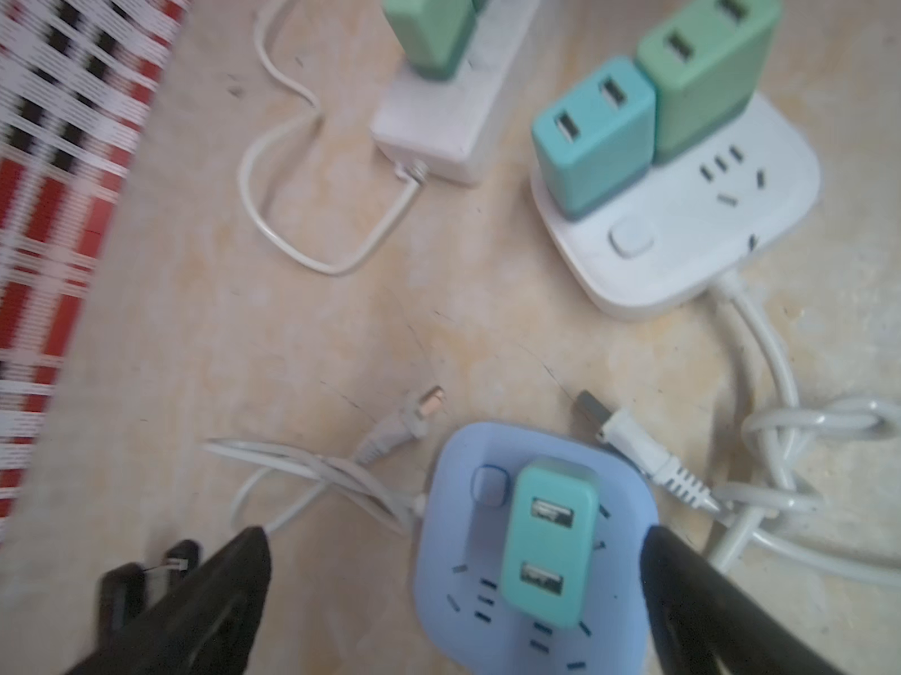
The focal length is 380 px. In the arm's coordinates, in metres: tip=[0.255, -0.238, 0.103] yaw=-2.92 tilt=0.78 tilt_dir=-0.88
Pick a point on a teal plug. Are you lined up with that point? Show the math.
Teal plug: at (557, 504)
Where the gripper would land if it went straight down: (496, 518)
Error right in the picture ≈ 0.021 m
Error up in the picture ≈ 0.006 m
Picture right, in the arm's axes = (cos(yaw), sin(yaw)) = (cos(-2.92), sin(-2.92)) = (-0.976, -0.220)
Picture up, in the arm's axes = (-sin(yaw), cos(yaw)) = (0.220, -0.976)
Move = error right * picture right + error up * picture up = 0.021 * (-0.976, -0.220) + 0.006 * (0.220, -0.976) = (-0.019, -0.010) m
New position = tip + move = (0.255, -0.238) + (-0.019, -0.010) = (0.236, -0.248) m
Length of the move = sqrt((-0.019)^2 + (-0.010)^2) = 0.021 m
Lined up (within 0.02 m)? 0.021 >= 0.02, so no
